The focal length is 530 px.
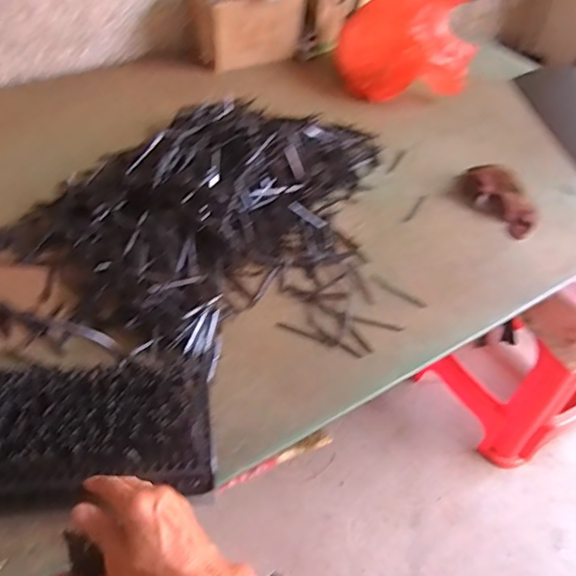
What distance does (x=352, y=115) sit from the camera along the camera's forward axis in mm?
1214

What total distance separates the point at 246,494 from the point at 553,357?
691 millimetres

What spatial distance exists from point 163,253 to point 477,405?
2.611 ft

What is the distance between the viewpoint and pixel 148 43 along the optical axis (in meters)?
1.313

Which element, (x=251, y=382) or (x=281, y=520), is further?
(x=281, y=520)

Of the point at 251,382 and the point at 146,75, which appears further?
the point at 146,75

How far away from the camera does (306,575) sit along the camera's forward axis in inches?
40.60

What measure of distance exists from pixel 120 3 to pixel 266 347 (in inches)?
37.08

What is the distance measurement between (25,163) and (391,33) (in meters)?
0.822

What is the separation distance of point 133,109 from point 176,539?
961 millimetres

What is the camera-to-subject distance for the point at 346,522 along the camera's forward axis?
110.9 centimetres

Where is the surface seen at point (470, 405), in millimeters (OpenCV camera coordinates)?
(416, 271, 1211)

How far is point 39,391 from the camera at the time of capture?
0.526 m

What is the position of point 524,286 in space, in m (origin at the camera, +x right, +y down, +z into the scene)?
(0.370, -0.001, 0.843)

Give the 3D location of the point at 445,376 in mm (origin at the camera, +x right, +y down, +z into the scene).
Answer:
(362, 205, 1224)

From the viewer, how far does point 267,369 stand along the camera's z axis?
2.317ft

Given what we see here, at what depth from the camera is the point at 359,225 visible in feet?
3.038

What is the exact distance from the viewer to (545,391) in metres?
1.088

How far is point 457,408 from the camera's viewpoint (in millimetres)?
1326

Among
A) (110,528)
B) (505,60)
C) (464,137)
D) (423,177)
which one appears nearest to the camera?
(110,528)

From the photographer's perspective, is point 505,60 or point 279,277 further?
point 505,60

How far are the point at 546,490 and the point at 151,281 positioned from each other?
100.3 cm

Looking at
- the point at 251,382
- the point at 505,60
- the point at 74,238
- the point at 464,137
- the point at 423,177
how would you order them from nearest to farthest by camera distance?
the point at 251,382 < the point at 74,238 < the point at 423,177 < the point at 464,137 < the point at 505,60
